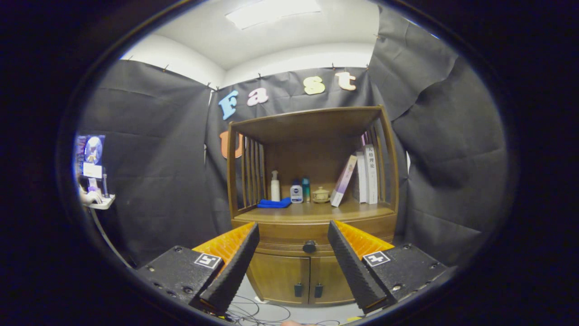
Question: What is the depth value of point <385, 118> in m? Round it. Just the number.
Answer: 0.38

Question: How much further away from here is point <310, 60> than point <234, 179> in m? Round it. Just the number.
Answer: 0.93

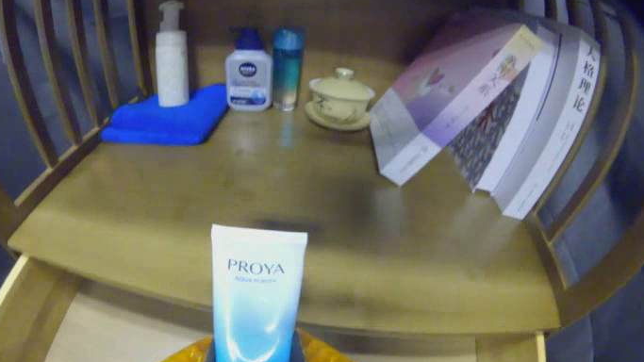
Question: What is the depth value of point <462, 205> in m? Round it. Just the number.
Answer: 0.30

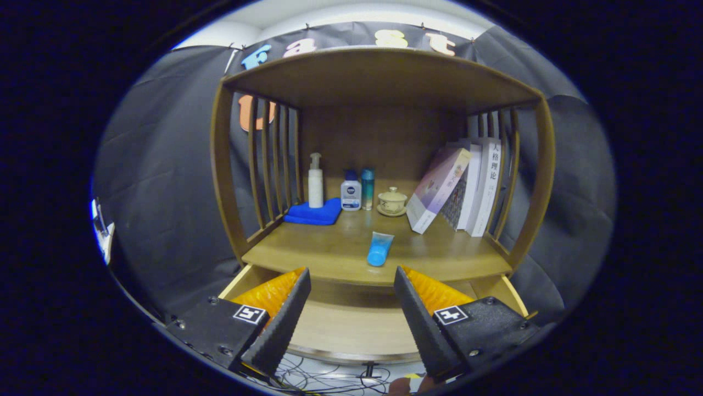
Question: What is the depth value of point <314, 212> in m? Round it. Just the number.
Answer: 0.45

